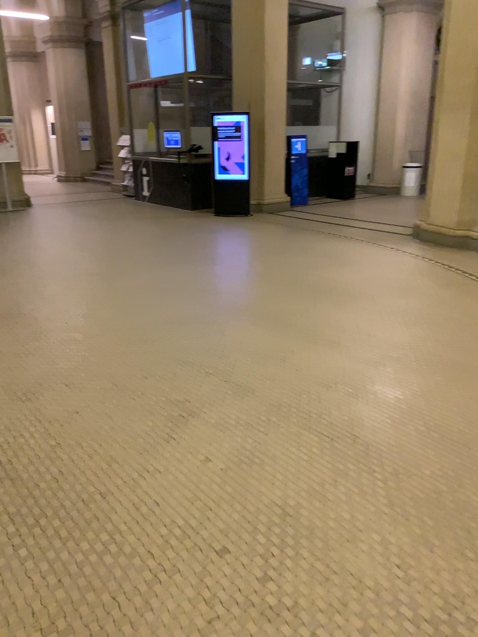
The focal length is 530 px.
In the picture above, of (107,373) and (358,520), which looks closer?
(358,520)

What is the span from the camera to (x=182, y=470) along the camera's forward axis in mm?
2453

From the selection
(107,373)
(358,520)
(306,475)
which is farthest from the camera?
(107,373)

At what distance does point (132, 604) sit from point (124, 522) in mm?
403

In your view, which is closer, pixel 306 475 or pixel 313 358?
pixel 306 475

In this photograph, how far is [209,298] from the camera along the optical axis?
4883 millimetres

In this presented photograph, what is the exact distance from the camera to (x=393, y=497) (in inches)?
89.0

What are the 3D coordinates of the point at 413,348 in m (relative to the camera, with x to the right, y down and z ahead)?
(1.26, 0.26, 3.79)

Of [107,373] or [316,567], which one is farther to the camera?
[107,373]

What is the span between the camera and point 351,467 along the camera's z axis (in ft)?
8.08

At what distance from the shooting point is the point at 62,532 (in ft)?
6.81

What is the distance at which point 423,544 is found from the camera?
6.57 feet

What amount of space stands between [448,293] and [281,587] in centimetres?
378

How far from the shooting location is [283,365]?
353 centimetres

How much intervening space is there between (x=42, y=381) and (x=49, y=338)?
759 mm

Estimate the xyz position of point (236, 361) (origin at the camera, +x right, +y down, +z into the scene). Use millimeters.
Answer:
(-10, 337, 3611)

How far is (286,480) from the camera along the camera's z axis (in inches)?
93.7

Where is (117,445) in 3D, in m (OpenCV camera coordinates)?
(-0.61, 0.67, 2.65)

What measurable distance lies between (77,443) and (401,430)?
1.67m

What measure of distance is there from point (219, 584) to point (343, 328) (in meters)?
2.63

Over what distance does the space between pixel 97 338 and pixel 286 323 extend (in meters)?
1.49

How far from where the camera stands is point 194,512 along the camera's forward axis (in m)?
2.18

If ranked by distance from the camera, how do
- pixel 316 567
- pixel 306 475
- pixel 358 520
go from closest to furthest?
1. pixel 316 567
2. pixel 358 520
3. pixel 306 475
